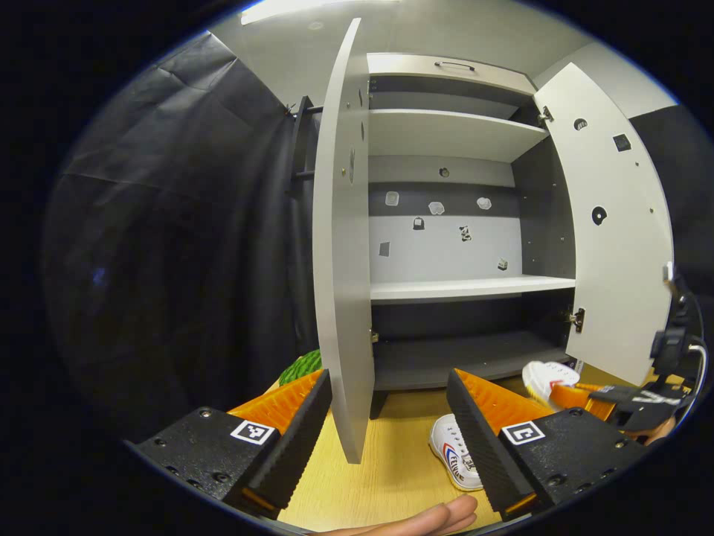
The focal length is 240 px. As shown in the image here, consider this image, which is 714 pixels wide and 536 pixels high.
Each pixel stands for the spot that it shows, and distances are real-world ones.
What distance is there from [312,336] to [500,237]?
817 millimetres

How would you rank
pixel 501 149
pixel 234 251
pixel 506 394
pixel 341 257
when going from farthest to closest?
pixel 234 251 → pixel 501 149 → pixel 341 257 → pixel 506 394

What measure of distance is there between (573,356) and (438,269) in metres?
0.445

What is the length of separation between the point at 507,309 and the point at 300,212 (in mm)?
844

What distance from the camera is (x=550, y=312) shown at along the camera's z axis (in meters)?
0.434

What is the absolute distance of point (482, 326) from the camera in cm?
59.0

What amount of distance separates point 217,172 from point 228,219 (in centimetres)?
17.4

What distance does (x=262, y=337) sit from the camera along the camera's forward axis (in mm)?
780

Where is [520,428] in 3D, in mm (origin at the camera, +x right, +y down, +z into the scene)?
(60, 72, 54)

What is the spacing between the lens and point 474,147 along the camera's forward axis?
517 millimetres

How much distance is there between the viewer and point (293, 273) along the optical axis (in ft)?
3.008

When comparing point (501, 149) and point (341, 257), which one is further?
point (501, 149)

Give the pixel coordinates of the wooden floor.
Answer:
(390, 461)

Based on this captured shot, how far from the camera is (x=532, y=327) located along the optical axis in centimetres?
50.6

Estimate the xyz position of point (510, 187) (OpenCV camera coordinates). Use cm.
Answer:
(46.1, -28.5, 57.8)

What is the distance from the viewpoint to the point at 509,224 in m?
0.585

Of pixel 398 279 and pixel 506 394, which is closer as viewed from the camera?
pixel 506 394

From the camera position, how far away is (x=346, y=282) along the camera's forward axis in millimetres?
200
